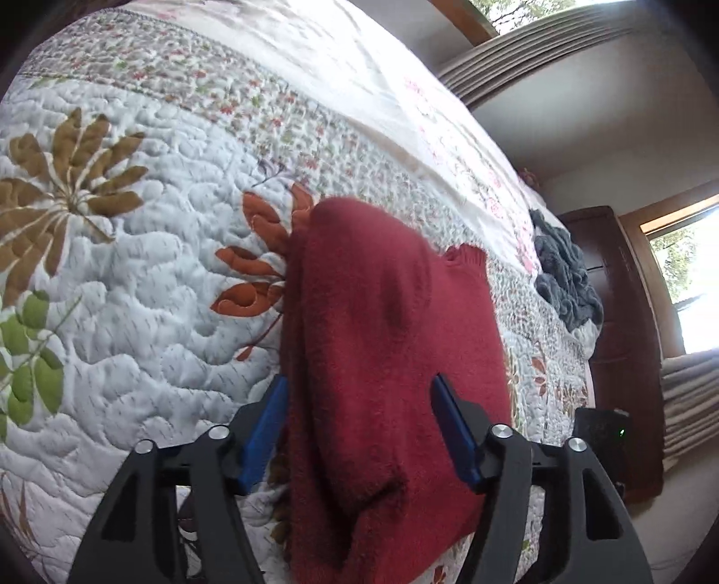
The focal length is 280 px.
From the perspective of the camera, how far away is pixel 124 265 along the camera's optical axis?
0.09 metres

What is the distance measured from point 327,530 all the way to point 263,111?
324 mm

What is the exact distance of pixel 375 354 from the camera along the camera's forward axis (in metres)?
0.15

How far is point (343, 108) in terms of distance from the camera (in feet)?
1.02

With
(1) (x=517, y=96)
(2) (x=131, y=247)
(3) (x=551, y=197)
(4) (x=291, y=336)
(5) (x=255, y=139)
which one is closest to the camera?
(2) (x=131, y=247)

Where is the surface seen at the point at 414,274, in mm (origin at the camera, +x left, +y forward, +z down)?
(-37, 182, -21)

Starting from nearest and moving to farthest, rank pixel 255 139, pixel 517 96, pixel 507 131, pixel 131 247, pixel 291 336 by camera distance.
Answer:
pixel 131 247, pixel 291 336, pixel 255 139, pixel 517 96, pixel 507 131

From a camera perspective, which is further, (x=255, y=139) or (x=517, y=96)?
(x=517, y=96)

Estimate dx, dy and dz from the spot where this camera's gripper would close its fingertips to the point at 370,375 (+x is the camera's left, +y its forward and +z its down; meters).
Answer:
(-0.007, 0.011, 0.002)

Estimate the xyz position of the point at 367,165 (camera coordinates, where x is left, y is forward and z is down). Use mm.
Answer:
(-10, 303, -169)

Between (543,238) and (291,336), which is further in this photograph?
(543,238)

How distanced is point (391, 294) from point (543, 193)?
2.20 m

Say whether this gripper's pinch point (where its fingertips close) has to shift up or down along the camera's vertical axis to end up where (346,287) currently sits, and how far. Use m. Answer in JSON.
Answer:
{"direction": "up", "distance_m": 0.045}

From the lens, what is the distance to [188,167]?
12.9 centimetres

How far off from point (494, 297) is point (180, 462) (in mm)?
504

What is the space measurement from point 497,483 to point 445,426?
0.131 ft

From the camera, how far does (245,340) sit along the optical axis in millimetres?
139

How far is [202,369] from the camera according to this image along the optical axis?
11.6 cm

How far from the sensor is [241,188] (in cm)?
16.0

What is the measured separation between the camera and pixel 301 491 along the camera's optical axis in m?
0.12

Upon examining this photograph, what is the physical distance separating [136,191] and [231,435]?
0.441 ft

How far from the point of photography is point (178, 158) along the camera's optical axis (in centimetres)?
12.5

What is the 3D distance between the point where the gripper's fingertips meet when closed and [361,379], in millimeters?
9

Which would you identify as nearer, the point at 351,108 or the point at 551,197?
the point at 351,108

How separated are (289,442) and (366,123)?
1.277 ft

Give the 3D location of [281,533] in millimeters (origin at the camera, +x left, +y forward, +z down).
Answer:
(43, 111, 127)

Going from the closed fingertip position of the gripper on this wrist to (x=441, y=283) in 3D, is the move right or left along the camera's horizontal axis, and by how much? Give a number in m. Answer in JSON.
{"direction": "right", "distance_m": 0.068}
